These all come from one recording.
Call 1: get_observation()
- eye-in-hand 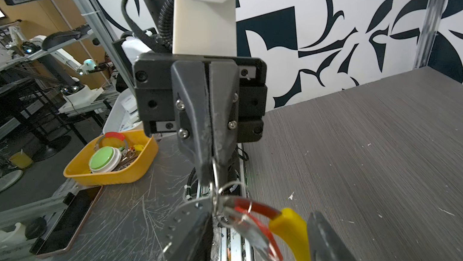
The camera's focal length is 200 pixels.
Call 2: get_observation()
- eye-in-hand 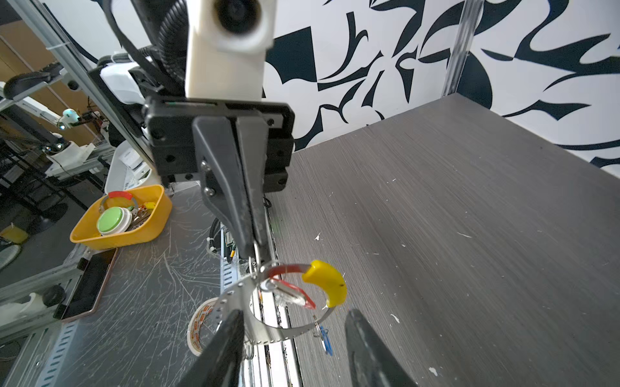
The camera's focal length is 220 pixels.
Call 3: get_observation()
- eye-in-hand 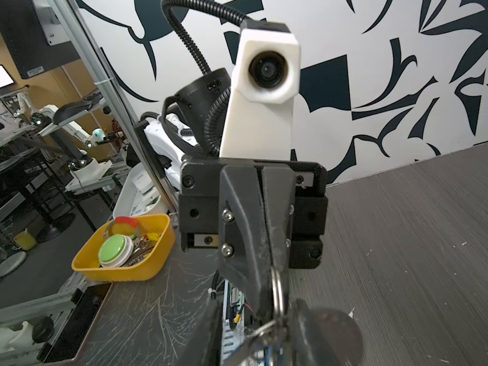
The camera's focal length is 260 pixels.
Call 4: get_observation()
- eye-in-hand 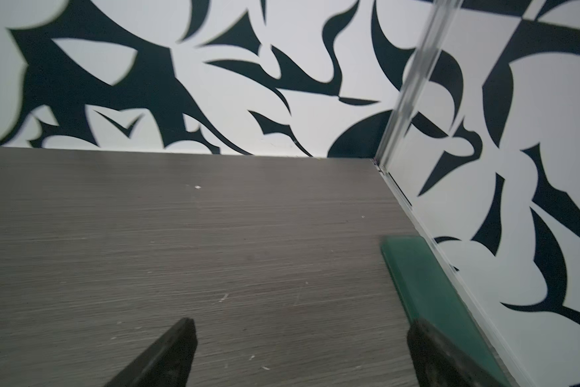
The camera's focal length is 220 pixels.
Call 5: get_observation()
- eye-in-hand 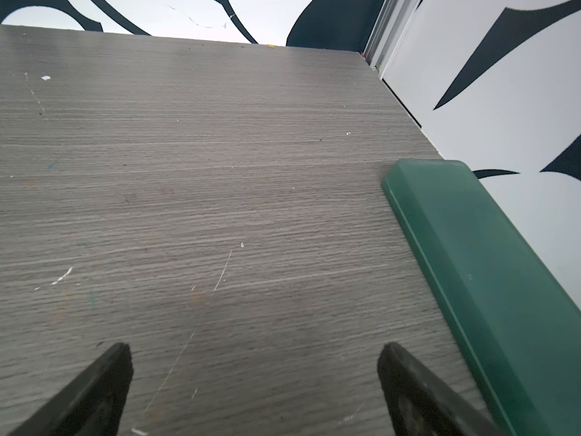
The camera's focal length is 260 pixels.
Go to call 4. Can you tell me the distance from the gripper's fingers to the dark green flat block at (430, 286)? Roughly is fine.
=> ~27 cm.
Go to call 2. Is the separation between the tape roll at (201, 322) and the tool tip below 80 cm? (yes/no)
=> Yes.
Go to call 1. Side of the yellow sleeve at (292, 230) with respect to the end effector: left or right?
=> Right.
